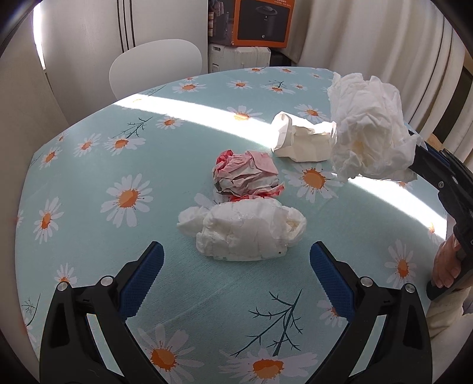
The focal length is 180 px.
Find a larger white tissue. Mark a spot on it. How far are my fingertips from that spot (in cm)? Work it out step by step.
Where the fingertips would meet: at (235, 240), depth ≈ 13.1 cm
Larger white tissue: at (258, 228), depth ≈ 10.5 cm
Forward = object depth - fingertip depth = 10.5 - 13.1 = -2.6 cm
Right of the fingertips ≈ 1.4 cm
Down from the fingertips ≈ -1.3 cm
Total distance = √(forward² + right² + down²) = √((-2.6)² + 1.4² + (-1.3)²) = 3.2 cm
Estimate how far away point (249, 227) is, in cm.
10.6
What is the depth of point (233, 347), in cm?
9.3
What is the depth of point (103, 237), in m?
0.132
